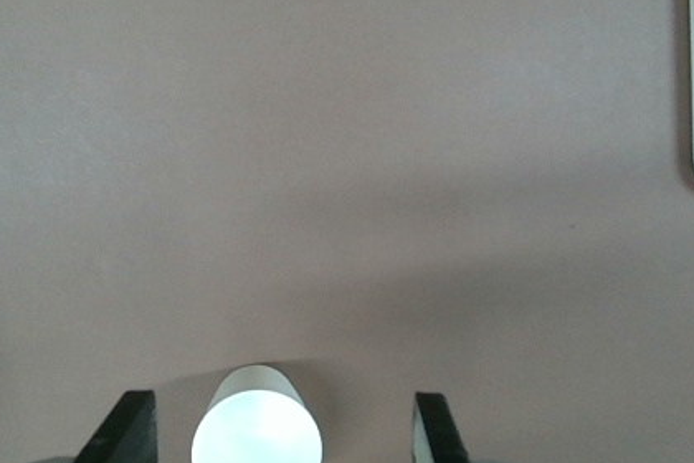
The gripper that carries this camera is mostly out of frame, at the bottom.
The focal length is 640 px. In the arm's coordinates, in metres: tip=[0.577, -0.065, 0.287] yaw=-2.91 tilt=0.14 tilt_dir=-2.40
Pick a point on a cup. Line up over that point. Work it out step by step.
Cup: at (256, 443)
Going straight down, the gripper lands at: (259, 279)
Gap right in the picture ≈ -0.004 m
Gap up in the picture ≈ -0.083 m
Picture right, in the arm's axes = (cos(yaw), sin(yaw)) = (cos(-2.91), sin(-2.91)) = (-0.973, -0.230)
Picture up, in the arm's axes = (-sin(yaw), cos(yaw)) = (0.230, -0.973)
Move = gap right × picture right + gap up × picture up = -0.004 × (-0.973, -0.230) + (-0.083) × (0.230, -0.973) = (-0.015, 0.082) m
Goal = tip + move = (0.577, -0.065) + (-0.015, 0.082) = (0.562, 0.017) m
Distance to move = √((-0.015)² + 0.082²) = 0.083 m
Lined up to begin with (within 0.02 m)? 0.083 ≥ 0.02, so no
